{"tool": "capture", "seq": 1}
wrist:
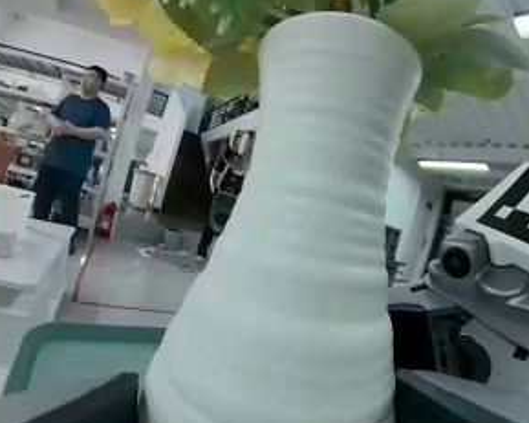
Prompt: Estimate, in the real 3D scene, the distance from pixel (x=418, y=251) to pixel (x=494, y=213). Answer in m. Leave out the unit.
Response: 5.99

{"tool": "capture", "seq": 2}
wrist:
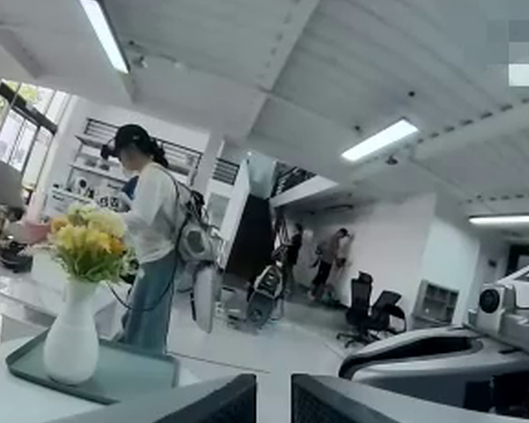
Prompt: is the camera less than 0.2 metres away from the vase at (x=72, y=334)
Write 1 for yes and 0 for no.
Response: 0

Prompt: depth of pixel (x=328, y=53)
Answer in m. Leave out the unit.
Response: 2.35

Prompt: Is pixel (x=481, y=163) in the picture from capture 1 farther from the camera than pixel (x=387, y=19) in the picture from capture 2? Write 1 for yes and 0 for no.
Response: 1

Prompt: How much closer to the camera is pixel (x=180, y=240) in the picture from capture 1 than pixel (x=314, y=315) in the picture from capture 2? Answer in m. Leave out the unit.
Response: 0.70

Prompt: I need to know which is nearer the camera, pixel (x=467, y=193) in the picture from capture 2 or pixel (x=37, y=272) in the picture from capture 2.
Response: pixel (x=37, y=272) in the picture from capture 2

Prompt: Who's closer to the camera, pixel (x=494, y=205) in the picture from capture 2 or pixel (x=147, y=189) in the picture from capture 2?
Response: pixel (x=147, y=189) in the picture from capture 2

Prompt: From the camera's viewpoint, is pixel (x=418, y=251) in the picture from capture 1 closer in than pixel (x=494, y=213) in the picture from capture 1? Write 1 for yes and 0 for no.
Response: 0

